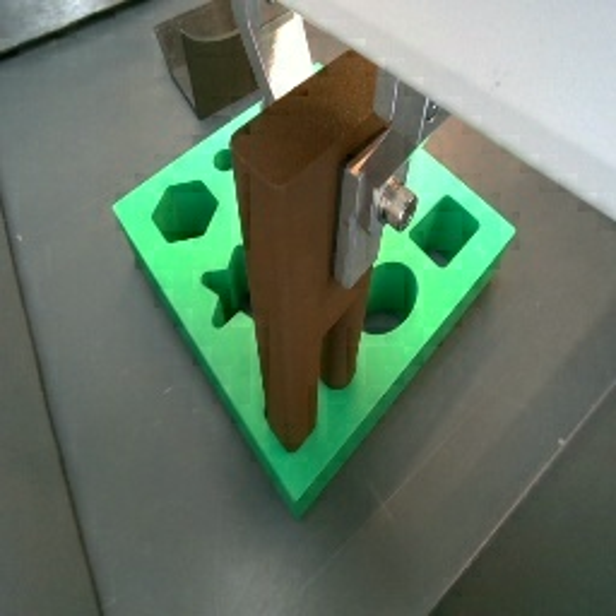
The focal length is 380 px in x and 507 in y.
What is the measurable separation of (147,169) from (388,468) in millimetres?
321

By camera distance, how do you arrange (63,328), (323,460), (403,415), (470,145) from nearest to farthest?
(323,460), (403,415), (63,328), (470,145)

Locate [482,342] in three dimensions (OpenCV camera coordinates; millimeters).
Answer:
(148, 20, 306)

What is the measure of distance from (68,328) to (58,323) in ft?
0.033

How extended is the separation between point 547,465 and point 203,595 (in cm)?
24.5

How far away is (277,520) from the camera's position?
0.253m

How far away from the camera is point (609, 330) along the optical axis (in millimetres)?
310

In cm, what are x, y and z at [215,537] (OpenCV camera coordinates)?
(-5.7, 11.3, 24.9)

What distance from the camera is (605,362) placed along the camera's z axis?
29.8 cm

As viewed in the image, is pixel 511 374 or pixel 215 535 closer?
pixel 215 535

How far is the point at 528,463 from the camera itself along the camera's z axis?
0.267 meters

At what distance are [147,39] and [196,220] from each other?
11.09 inches

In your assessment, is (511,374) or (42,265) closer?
(511,374)

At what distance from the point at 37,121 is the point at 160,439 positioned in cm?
34.1

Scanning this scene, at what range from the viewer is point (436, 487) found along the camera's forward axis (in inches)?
10.27

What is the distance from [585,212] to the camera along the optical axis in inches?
14.33

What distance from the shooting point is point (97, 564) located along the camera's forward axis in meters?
0.243

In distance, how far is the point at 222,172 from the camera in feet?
1.045

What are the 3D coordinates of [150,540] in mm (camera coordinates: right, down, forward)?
(-100, 115, 249)

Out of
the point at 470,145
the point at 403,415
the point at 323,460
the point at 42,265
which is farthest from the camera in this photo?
the point at 470,145

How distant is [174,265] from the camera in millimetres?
279

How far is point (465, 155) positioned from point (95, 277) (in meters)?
0.379

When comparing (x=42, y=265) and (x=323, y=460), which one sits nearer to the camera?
(x=323, y=460)
